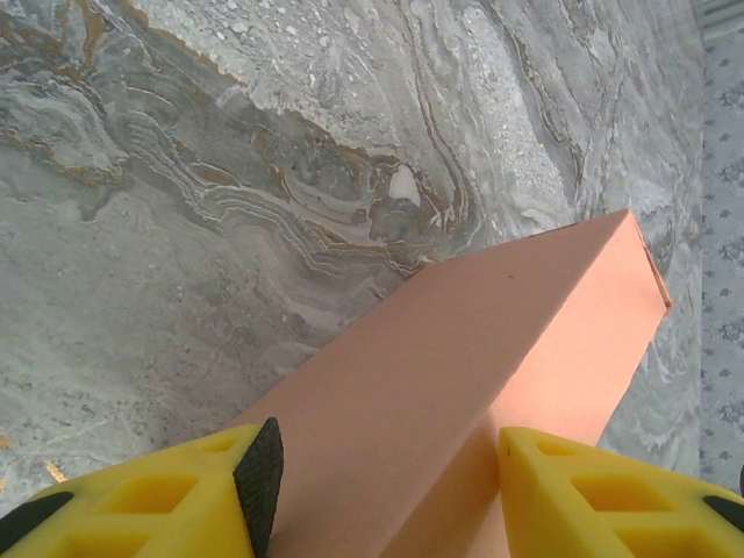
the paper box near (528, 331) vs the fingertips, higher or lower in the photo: higher
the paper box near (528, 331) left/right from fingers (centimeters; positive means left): -4
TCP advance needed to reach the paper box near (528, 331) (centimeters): 3
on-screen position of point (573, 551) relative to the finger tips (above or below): below
